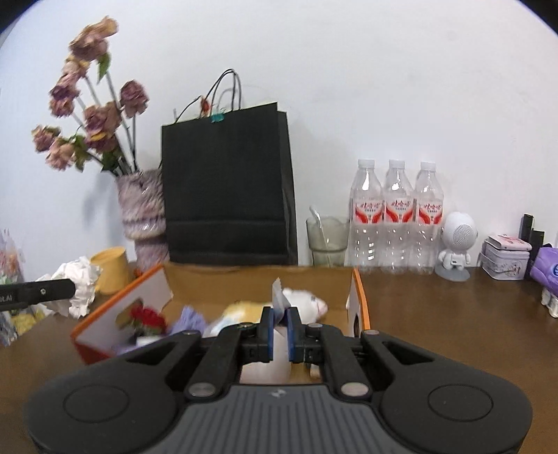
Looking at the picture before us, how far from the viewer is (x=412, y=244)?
1.547 feet

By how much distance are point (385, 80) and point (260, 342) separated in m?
0.543

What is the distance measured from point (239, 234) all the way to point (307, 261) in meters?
0.179

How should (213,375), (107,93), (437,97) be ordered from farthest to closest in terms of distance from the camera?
(107,93), (437,97), (213,375)

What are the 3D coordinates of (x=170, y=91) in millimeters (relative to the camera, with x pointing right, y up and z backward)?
(-269, 393, -508)

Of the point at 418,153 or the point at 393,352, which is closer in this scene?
the point at 393,352

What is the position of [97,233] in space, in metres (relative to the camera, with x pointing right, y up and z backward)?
(-0.617, 0.060, -0.718)

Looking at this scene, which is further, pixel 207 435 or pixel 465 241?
pixel 465 241

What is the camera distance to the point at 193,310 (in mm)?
347

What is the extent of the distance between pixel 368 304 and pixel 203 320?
26.2cm

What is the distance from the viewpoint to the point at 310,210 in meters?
0.544

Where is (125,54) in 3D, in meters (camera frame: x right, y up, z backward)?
(-0.441, 0.563, -0.479)

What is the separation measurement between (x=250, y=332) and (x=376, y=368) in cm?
5.0

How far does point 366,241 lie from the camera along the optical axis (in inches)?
19.25

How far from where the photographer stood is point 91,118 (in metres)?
0.341

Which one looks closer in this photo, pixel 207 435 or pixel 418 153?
pixel 207 435

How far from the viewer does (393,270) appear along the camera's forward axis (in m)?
0.507

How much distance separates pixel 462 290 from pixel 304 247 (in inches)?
13.75

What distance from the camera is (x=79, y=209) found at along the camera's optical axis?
706 mm

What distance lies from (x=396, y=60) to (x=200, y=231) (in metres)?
0.538

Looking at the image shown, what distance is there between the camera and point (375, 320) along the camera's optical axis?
36.2cm

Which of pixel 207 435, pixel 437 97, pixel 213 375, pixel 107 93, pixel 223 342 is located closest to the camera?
pixel 207 435

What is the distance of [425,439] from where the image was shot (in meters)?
0.035
